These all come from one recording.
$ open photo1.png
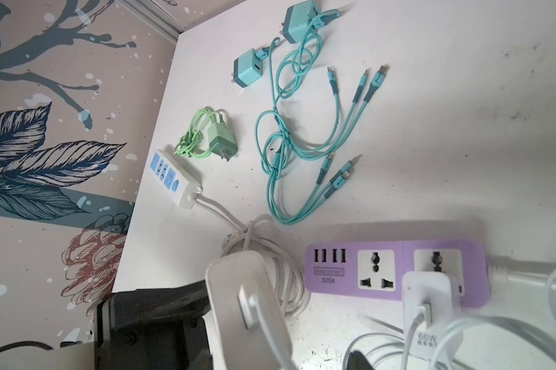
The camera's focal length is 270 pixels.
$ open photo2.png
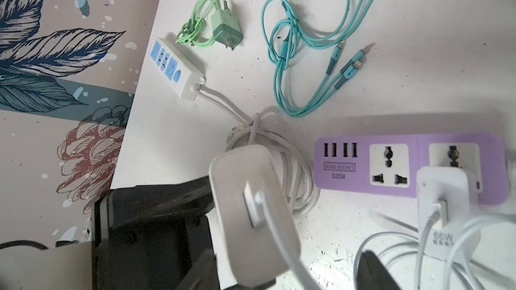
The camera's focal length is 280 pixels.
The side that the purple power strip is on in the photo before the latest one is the right.
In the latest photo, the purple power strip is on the right.
